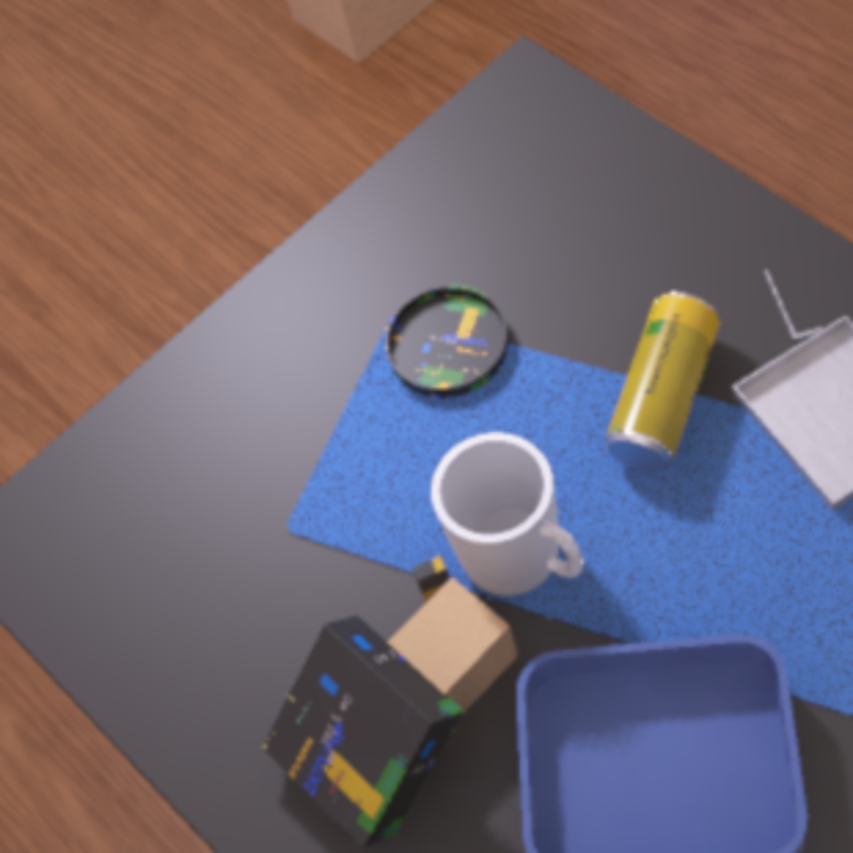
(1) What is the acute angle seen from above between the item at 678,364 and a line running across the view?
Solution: Approx. 69°.
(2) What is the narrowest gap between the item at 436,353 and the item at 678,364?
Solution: Approx. 0.106 meters.
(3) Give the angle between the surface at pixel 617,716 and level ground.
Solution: Approx. 0°.
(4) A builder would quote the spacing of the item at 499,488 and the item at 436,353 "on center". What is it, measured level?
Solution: Approx. 0.188 meters.
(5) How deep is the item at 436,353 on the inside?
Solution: Approx. 0.012 meters.
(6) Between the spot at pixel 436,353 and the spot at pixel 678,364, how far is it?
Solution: Approx. 0.204 meters.
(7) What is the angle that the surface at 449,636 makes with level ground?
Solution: Approx. 0°.
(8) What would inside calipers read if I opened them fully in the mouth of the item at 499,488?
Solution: Approx. 0.073 meters.
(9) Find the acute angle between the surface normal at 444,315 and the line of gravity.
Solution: Approx. 0°.
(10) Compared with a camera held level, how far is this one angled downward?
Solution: Approx. 59°.
